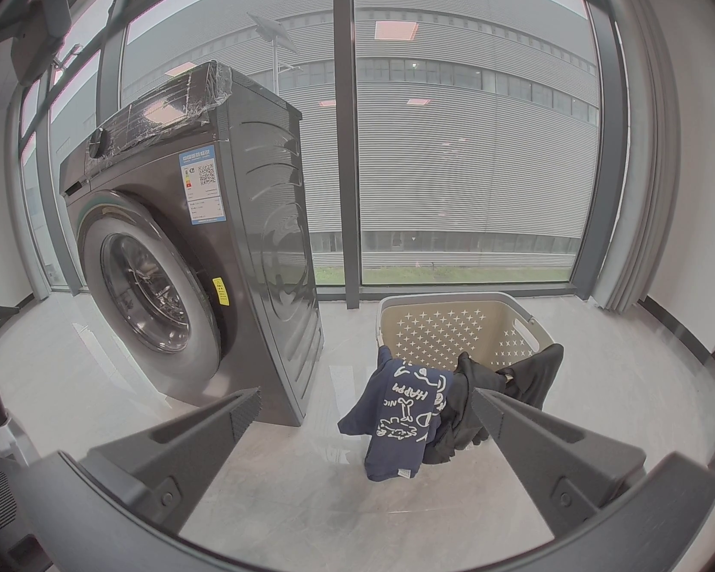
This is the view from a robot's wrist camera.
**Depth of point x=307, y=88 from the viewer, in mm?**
762 millimeters

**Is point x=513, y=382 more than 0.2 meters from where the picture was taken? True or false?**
True

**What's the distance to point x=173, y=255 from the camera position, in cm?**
27.9 centimeters

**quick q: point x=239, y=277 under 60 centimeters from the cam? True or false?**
True

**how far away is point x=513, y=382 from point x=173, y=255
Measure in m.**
0.625 meters

